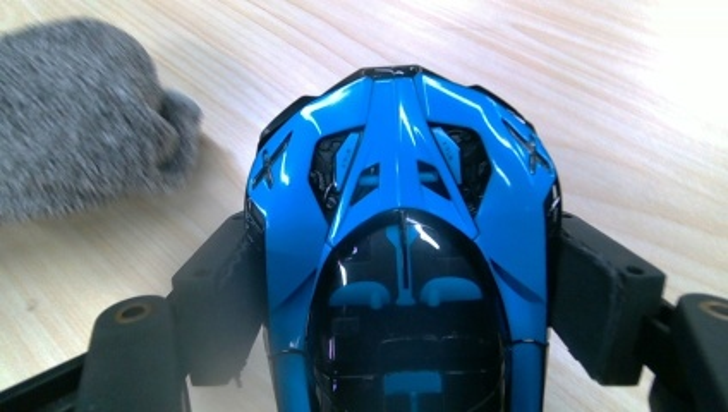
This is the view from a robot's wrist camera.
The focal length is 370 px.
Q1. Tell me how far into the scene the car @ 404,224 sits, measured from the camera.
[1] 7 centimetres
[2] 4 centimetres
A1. 1

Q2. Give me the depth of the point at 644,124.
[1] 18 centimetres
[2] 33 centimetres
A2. 1

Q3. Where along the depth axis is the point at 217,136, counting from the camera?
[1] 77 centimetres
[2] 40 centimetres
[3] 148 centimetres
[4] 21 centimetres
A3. 4

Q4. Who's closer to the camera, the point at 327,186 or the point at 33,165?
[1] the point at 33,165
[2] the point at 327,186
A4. 2

